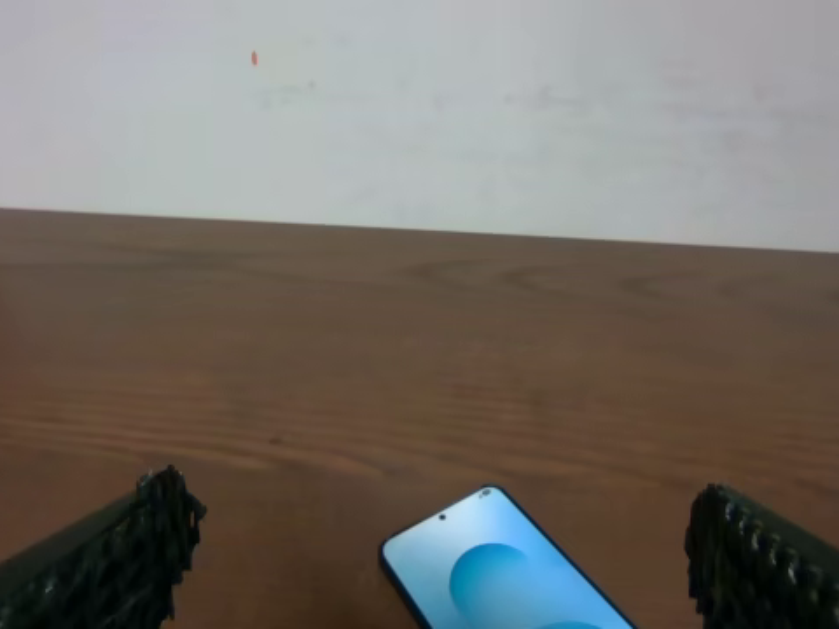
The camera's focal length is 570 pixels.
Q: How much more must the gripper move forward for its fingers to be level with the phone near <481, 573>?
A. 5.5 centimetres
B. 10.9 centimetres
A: B
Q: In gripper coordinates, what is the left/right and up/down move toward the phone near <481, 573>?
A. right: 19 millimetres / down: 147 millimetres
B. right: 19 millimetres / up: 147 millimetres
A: A
